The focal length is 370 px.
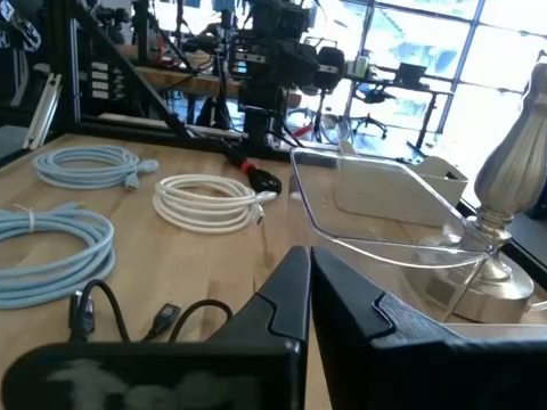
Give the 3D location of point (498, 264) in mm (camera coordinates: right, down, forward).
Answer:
(242, 64, 395)

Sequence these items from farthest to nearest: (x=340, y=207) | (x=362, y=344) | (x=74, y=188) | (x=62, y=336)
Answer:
1. (x=340, y=207)
2. (x=74, y=188)
3. (x=62, y=336)
4. (x=362, y=344)

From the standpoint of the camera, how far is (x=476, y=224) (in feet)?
1.285

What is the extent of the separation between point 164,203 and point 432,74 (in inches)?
173.85

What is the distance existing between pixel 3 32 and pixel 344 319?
0.968 meters

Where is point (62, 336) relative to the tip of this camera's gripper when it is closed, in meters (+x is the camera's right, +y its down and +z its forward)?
(-0.171, 0.081, 0.173)

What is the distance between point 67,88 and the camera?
0.671 meters

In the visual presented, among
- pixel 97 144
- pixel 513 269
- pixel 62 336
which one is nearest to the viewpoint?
pixel 62 336

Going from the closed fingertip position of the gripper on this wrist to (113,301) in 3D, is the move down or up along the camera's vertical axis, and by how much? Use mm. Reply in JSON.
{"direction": "down", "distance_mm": 60}

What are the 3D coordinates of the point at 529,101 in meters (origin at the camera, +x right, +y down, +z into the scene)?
(0.239, -0.096, 0.341)

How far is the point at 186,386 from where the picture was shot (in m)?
0.035

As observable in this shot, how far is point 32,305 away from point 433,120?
4.621 meters

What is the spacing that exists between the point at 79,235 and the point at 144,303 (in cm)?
12.2

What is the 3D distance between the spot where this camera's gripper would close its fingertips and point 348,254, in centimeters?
34.4

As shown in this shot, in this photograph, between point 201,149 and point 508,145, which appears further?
point 201,149

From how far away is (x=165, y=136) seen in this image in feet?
2.370

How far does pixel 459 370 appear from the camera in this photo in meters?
0.037

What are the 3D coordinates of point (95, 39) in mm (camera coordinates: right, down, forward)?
(-306, -285, 643)

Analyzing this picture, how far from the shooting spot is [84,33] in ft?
2.202

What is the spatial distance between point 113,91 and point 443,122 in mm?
3724

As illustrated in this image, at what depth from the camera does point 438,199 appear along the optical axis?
21.30 inches

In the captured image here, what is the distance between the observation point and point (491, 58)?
12.997ft

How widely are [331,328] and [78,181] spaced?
501 mm

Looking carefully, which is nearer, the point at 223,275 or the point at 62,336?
the point at 62,336

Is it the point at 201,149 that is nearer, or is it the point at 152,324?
the point at 152,324

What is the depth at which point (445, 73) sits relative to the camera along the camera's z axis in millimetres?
4141

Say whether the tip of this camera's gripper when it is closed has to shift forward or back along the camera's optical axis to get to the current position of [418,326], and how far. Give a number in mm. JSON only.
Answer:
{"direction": "back", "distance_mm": 46}
